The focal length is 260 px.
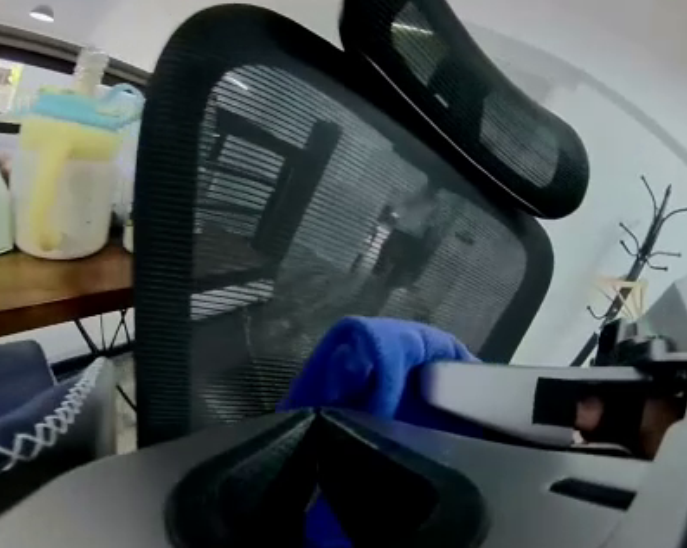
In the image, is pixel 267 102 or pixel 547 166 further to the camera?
pixel 547 166

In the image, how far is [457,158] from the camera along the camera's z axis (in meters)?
0.247

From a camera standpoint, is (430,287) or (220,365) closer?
(220,365)

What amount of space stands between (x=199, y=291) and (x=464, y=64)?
320 mm

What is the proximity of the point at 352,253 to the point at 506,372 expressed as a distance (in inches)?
5.94

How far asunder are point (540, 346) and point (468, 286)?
1.268 m

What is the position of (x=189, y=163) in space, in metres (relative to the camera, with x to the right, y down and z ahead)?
(-0.094, -0.070, 0.139)

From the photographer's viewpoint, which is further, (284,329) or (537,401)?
(284,329)

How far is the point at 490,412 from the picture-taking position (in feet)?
0.331

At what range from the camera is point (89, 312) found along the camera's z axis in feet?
0.584

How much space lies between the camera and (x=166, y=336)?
15.1cm

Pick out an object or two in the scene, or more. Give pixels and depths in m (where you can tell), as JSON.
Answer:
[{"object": "headrest", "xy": [473, 89], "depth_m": 0.229}, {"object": "blue cloth", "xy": [369, 358]}]

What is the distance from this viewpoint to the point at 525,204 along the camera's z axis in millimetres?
290

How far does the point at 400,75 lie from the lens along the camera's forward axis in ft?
0.596

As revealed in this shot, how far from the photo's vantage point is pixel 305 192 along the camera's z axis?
0.188 meters

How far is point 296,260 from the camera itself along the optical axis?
0.199 metres

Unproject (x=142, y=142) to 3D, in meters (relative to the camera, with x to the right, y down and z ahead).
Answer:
(-0.114, -0.078, 0.117)

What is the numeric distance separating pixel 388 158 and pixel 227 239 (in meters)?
0.149
